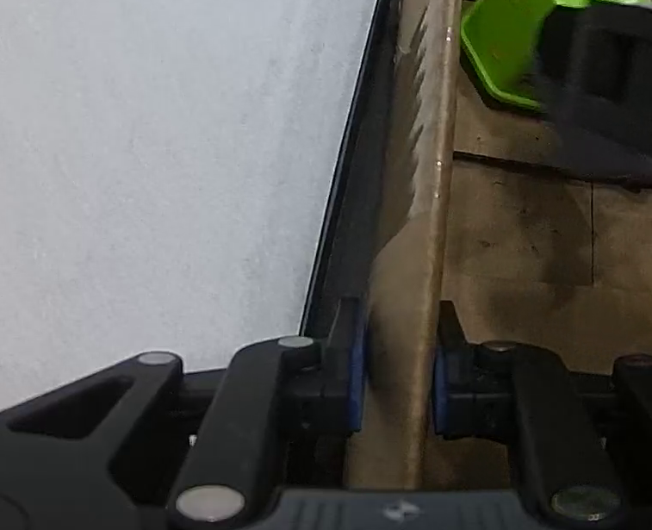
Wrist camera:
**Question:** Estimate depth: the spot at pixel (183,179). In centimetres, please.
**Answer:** ~20.6 centimetres

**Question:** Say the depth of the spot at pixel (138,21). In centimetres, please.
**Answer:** ~22.0 centimetres

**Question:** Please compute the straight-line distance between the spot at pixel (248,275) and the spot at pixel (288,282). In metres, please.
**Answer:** ~0.013 metres

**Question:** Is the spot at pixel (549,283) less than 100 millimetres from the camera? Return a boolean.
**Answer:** False

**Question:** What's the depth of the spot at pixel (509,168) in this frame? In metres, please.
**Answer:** ~0.207 metres

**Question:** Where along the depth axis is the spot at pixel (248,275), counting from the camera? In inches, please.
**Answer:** ~7.9 inches

